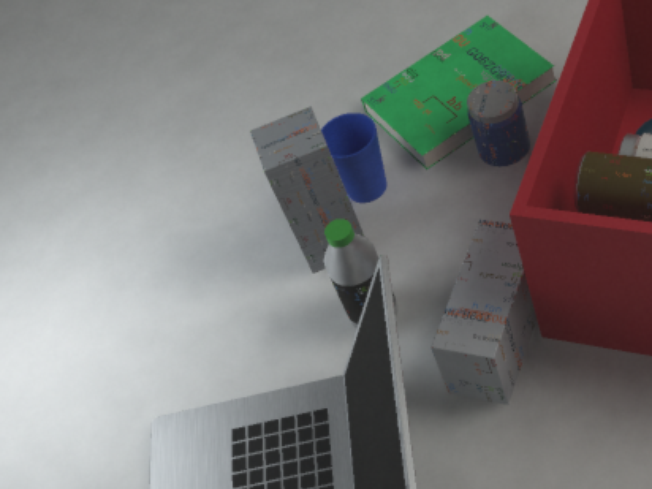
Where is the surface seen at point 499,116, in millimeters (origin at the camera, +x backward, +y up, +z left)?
(-1467, 154, -208)

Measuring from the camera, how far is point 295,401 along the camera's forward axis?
4.587 feet

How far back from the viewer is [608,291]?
1.250m

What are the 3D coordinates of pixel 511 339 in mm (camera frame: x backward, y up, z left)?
(-1310, -101, -198)

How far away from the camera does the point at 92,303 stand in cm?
159.1

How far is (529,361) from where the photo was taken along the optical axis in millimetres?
1356

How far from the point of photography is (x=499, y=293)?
130.7 centimetres

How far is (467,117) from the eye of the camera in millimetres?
1570

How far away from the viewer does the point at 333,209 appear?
1447mm

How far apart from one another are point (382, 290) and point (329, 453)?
0.220m

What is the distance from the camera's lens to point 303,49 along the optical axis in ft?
5.846

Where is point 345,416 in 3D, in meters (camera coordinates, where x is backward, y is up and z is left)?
(-1.366, -0.189, -0.022)

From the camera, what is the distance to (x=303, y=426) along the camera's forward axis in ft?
4.510
